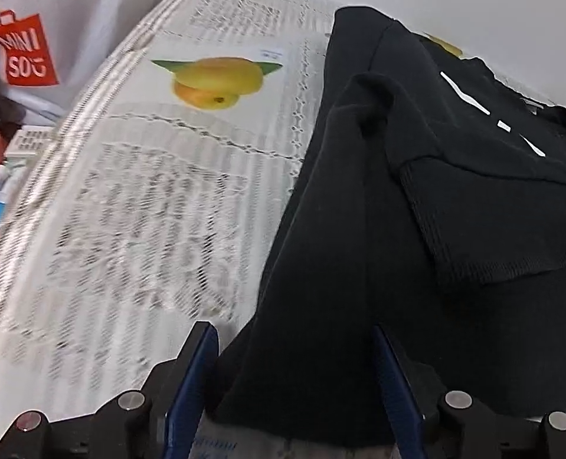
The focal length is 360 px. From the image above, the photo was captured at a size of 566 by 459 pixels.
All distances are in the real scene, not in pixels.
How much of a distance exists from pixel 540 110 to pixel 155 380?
47.4cm

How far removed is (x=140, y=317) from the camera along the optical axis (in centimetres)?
12.2

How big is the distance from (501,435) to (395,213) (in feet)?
0.357

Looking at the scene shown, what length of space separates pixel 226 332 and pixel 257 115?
0.414 ft

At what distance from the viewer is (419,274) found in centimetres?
14.4

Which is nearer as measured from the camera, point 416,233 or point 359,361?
point 359,361

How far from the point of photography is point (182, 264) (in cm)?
13.8

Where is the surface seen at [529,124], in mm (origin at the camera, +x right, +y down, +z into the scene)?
(254, -111, 299)

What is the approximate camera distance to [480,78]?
0.314 m

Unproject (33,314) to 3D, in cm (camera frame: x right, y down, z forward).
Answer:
(-9.3, 3.1, 10.8)

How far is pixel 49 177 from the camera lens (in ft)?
0.478

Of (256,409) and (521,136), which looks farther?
(521,136)

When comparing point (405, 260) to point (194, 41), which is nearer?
point (405, 260)

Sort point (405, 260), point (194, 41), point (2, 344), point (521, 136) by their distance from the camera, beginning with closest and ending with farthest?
point (2, 344), point (405, 260), point (194, 41), point (521, 136)

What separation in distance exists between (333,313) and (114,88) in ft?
0.591

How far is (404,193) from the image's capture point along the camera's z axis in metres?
0.164

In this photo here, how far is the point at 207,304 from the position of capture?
132mm

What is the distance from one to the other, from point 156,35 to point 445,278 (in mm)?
258

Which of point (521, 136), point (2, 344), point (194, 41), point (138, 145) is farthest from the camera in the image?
point (521, 136)

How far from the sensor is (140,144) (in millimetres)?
167

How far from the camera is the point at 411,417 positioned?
0.072 m

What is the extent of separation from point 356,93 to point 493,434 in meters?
0.170

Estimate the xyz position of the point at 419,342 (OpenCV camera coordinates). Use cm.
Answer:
(5.3, 4.4, 12.9)
